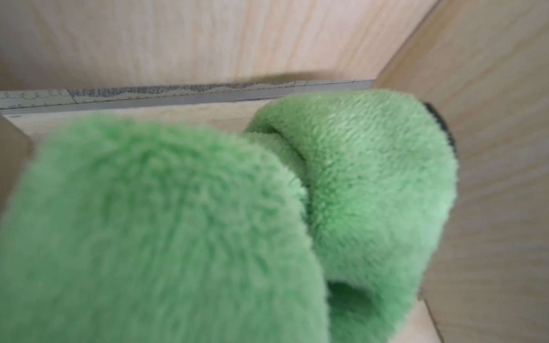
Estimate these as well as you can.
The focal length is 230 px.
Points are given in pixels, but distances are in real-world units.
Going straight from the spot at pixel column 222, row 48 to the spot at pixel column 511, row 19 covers 87 mm.
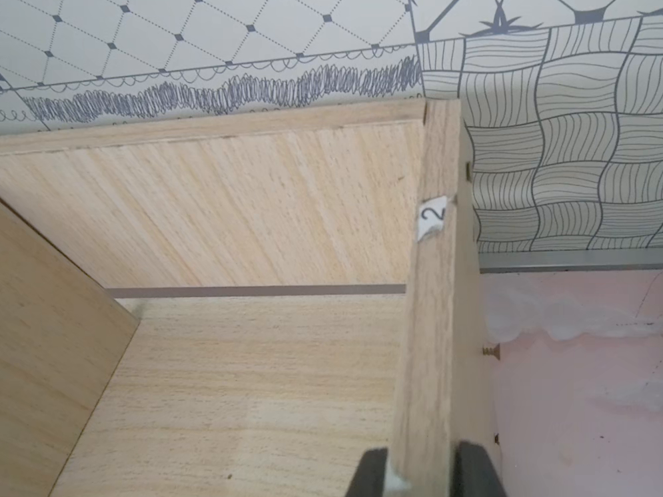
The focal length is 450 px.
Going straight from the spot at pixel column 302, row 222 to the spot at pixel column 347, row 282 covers 42 mm.
